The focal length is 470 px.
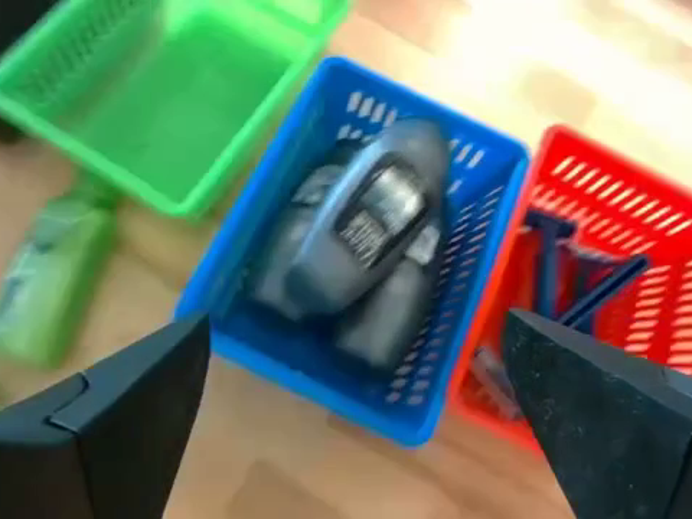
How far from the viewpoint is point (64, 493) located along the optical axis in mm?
53

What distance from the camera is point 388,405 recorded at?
0.206 metres

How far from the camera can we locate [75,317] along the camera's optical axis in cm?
21.8

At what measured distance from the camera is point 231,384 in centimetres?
23.2

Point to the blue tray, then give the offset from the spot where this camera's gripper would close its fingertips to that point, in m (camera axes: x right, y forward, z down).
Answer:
[294,339], offset (-0.030, 0.114, 0.019)

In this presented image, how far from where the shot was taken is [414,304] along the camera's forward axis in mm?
213

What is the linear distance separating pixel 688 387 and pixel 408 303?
0.467 feet

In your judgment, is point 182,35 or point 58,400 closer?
point 58,400

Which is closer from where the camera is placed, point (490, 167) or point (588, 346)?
point (588, 346)

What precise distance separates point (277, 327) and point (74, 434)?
162 mm

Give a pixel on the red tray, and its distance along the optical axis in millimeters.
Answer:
(671,229), 254 millimeters

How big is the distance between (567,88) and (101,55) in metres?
0.297

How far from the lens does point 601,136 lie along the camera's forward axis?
0.323 m

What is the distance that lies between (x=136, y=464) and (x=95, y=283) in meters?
0.188

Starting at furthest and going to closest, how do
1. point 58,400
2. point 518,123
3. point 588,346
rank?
1. point 518,123
2. point 588,346
3. point 58,400

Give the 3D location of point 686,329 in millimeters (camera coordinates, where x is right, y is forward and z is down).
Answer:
(166, 235, 34)

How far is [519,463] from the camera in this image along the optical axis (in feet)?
0.802

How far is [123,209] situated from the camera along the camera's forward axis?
0.814 feet

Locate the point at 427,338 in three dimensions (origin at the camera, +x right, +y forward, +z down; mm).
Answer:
(37, 216, 36)
